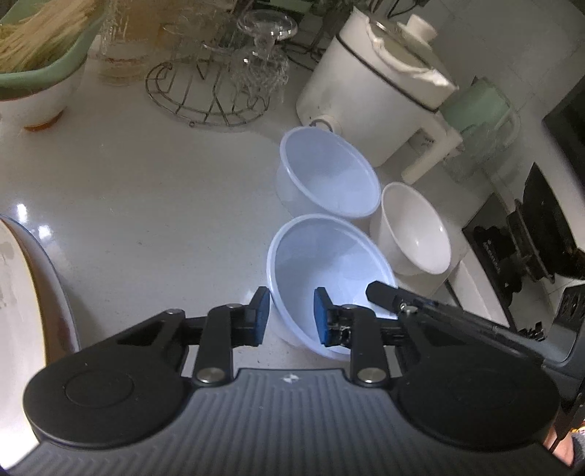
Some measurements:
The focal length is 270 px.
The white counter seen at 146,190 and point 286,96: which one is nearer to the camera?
The white counter seen at 146,190
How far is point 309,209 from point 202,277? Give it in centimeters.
11.3 cm
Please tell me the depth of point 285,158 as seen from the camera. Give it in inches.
9.6 in
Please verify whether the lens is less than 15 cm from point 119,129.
No
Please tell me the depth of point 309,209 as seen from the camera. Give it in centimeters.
25.0 cm
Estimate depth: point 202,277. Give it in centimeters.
20.2 cm
